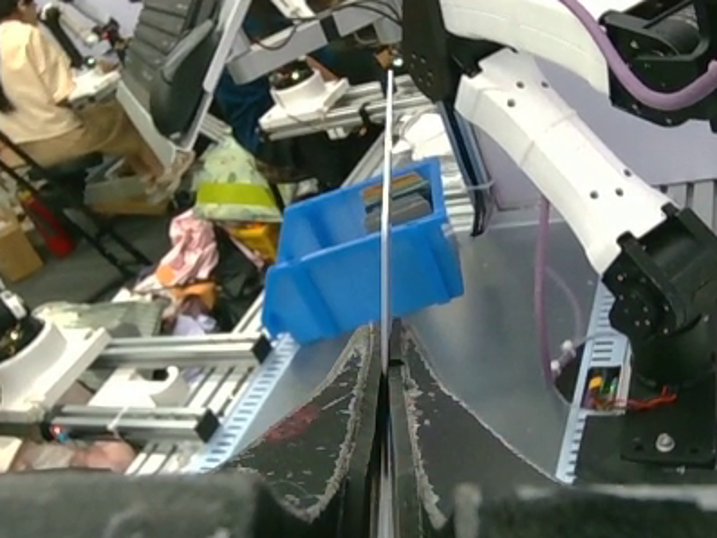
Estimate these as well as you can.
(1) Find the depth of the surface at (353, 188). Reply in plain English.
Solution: 0.861m or so.
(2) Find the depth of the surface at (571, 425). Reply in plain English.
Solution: 0.591m or so.
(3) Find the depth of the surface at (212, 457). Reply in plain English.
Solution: 0.752m or so.
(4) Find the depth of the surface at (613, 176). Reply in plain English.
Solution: 0.526m or so.
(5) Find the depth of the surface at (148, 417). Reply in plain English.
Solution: 0.814m or so.
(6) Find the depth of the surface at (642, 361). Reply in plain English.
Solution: 0.568m or so.
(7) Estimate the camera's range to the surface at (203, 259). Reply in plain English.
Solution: It's roughly 2.634m from the lens.
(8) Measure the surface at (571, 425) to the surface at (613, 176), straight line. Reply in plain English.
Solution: 0.214m or so.
